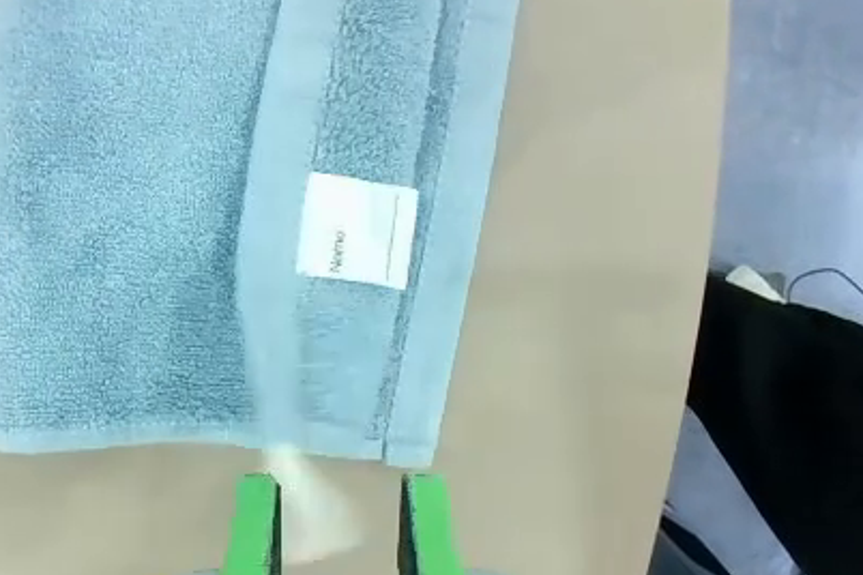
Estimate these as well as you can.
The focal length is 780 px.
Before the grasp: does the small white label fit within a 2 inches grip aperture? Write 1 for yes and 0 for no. 1
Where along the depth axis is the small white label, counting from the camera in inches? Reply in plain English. 9.0 inches.
